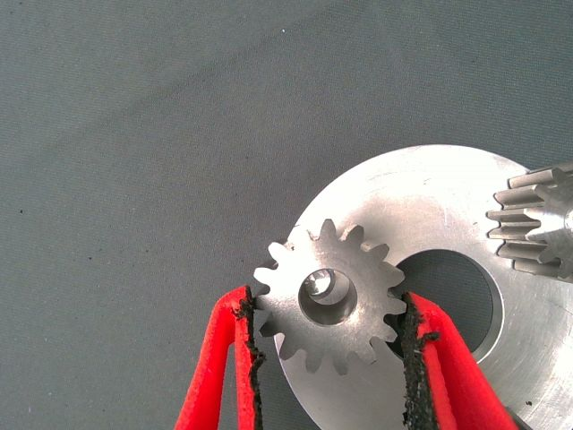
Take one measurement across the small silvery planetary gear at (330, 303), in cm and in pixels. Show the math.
Physical size: about 3.9 cm
Edge pixels: (324, 221), (336, 369)
Size in pixels = sqrt((336 - 324)^2 + (369 - 221)^2) = 148 px
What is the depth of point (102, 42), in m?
0.157
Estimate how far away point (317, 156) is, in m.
0.149
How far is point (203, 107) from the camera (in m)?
0.153
